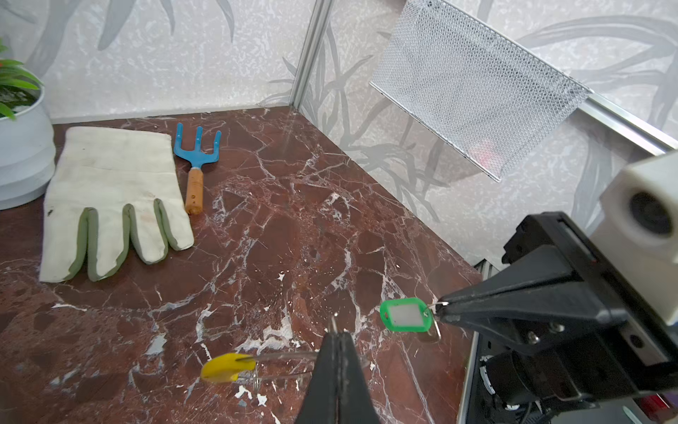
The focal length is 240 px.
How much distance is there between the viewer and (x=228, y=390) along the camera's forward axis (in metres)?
0.254

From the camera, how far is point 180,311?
0.920ft

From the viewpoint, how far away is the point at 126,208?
0.309 m

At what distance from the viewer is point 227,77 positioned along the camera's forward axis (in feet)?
1.916

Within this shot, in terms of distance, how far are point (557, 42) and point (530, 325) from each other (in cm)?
54.8

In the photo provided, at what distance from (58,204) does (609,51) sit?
84.5cm

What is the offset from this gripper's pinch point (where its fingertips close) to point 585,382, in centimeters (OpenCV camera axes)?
(15.2, 4.7, 5.1)

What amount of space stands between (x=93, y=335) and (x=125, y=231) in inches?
4.25

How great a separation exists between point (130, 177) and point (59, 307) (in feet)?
0.572

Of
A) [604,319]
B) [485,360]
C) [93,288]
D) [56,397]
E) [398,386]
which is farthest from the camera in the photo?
[485,360]

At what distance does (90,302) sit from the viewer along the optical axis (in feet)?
0.828

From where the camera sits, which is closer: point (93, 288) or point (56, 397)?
point (56, 397)

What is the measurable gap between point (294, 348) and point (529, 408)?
38.7 cm

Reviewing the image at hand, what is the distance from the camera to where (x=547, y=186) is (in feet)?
1.720

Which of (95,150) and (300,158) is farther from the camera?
(300,158)

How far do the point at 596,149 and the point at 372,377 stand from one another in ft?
1.898

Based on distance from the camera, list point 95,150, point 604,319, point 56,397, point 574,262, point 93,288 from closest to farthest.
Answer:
point 604,319 < point 574,262 < point 56,397 < point 93,288 < point 95,150

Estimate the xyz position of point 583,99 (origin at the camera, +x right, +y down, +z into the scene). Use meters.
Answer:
(0.433, -0.183, 0.419)

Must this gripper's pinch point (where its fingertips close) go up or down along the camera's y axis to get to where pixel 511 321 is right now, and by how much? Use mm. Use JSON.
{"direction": "down", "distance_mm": 19}

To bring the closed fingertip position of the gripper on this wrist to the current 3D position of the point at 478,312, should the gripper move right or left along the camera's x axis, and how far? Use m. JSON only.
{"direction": "right", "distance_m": 0.087}

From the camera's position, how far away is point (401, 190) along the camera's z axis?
28.30 inches

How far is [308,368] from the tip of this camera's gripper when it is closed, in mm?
247

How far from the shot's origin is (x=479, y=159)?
18.92 inches

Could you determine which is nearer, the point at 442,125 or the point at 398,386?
the point at 398,386

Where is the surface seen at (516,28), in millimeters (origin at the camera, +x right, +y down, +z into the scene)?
(354, -337, 469)

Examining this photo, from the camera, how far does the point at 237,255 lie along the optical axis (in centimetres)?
35.6

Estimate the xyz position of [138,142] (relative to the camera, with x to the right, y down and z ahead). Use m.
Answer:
(-0.336, -0.108, 0.400)
